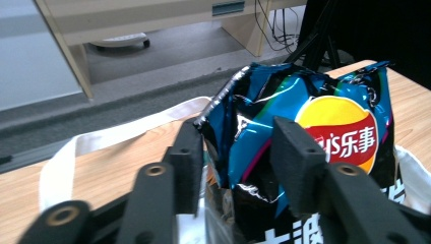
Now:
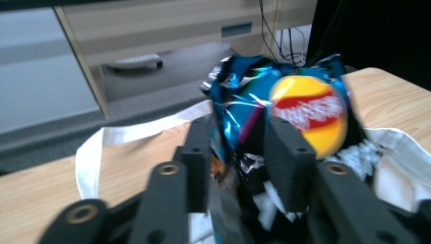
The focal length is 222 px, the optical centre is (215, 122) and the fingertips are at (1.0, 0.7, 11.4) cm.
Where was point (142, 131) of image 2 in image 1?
[124, 133]
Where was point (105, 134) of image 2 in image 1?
[79, 143]
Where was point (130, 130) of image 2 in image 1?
[110, 133]
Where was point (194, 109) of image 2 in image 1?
[181, 107]
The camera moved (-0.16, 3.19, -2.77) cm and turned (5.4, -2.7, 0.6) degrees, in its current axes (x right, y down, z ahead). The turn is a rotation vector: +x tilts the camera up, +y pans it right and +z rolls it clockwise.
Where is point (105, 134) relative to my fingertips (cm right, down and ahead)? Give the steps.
Same point in image 1: (79, 143)
Lens distortion: small
Corrected for the turn = (79, 143) rotated by (-5.4, 2.7, -0.6) degrees = (92, 165)
Disparity in y = 165 - 134 = 31 px
Pixels from centre = 165 - 122 = 43 px
Depth = (focal length · move down - pixels from centre · move ahead) / disparity = (222 · 3.19 - 43 · (-2.77)) / 31 = (708.18 - (-119.11)) / 31 = 827.29 / 31 = 26.7 cm
Right of the camera ≈ -13.4 cm
Down from the camera ≈ 1.5 cm
From the fingertips = (right, down, depth) - fingertips = (-13.4, 1.5, 26.7) - (1.0, 0.7, 11.4) = (-14.4, 0.8, 15.3) cm
Between the fingers? no
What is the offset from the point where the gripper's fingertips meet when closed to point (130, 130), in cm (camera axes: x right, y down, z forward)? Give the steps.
Same point in image 1: (110, 133)
Lens distortion: small
Corrected for the turn = (110, 133) rotated by (-5.4, 2.7, -0.6) degrees = (122, 155)
Disparity in y = 155 - 130 = 25 px
Pixels from centre = 155 - 122 = 33 px
Depth = (focal length · move down - pixels from centre · move ahead) / disparity = (222 · 3.19 - 33 · (-2.77)) / 25 = (708.18 - (-91.41)) / 25 = 799.59 / 25 = 32.0 cm
Right of the camera ≈ -12.4 cm
Down from the camera ≈ 1.2 cm
From the fingertips = (right, down, depth) - fingertips = (-12.4, 1.2, 32.0) - (1.0, 0.7, 11.4) = (-13.4, 0.5, 20.6) cm
Between the fingers? no
